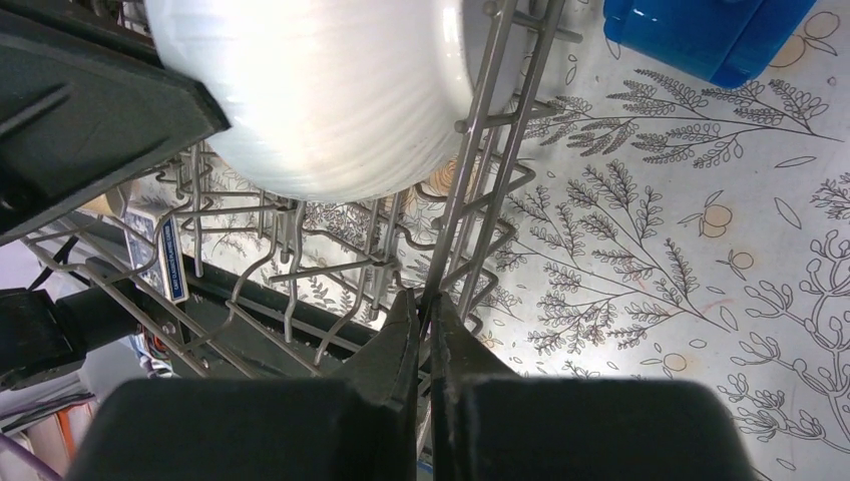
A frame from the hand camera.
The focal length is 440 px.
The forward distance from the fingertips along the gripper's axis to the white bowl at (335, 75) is 1.3 centimeters.
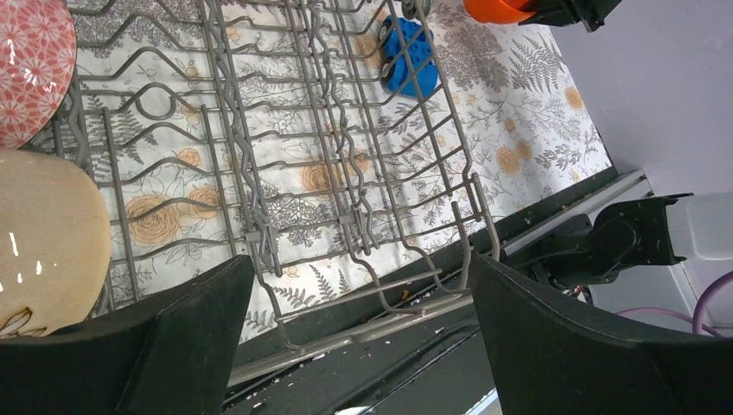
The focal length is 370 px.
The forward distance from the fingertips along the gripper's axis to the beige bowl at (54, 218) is 3.3 centimeters.
